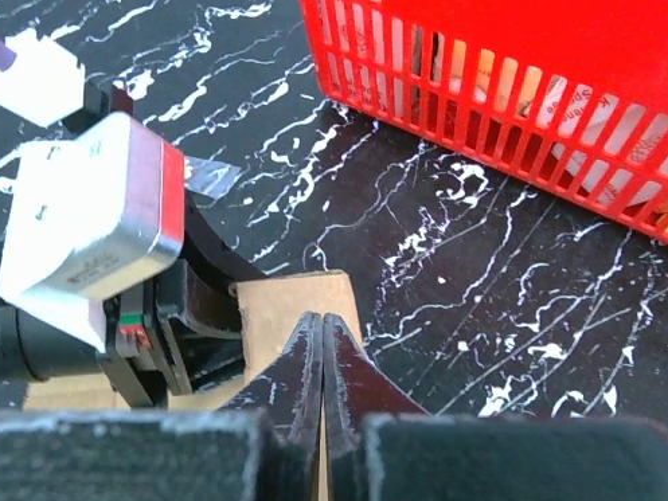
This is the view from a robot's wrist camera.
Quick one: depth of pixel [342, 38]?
Approximately 14.9 inches
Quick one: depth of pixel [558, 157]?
Approximately 14.0 inches
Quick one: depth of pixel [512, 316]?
Approximately 13.5 inches
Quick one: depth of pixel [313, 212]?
Approximately 15.4 inches
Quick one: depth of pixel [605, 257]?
Approximately 14.3 inches
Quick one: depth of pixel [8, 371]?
Approximately 8.0 inches
